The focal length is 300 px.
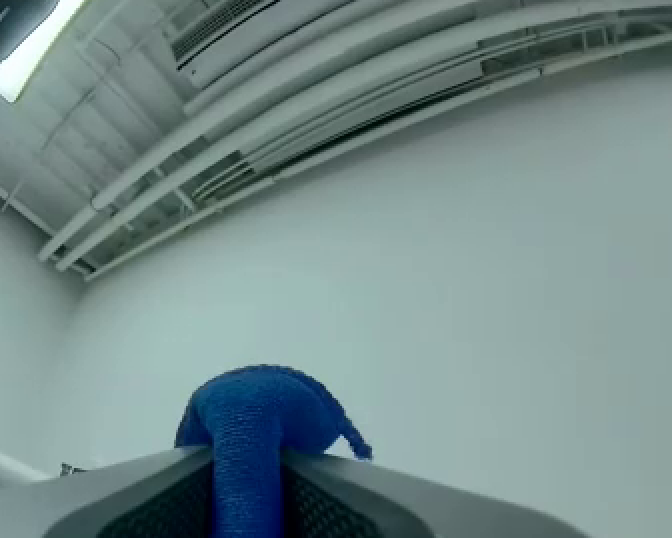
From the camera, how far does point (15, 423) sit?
44.95 inches

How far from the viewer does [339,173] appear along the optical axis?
142.9cm

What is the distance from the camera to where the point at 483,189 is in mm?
1044

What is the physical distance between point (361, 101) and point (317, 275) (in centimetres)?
86.1

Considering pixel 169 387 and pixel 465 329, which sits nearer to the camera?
pixel 465 329

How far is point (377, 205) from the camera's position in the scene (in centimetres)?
119.5

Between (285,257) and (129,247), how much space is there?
1634 millimetres

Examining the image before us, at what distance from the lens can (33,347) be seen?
145.3cm

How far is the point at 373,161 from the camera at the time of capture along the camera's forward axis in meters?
1.381

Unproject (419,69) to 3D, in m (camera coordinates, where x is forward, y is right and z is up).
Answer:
(1.273, 0.403, 0.880)

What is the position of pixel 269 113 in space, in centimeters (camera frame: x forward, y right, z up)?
(128.5, -27.1, 71.1)

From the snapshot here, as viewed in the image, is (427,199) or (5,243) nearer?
(427,199)

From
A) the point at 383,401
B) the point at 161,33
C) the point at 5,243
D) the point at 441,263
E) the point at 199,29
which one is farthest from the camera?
the point at 5,243

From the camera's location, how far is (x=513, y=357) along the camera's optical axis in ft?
2.287

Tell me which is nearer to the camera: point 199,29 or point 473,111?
point 199,29

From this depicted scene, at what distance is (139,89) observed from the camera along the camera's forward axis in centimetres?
137.0

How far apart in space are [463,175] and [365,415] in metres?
0.896

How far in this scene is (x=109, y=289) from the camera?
1.783 meters

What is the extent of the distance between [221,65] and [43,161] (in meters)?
1.549

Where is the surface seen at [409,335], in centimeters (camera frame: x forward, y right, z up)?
(83.3, 20.3, -17.6)

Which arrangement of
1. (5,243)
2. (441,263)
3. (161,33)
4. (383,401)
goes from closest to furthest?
(383,401), (441,263), (161,33), (5,243)

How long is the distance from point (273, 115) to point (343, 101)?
0.328 m

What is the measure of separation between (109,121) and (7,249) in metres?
1.344
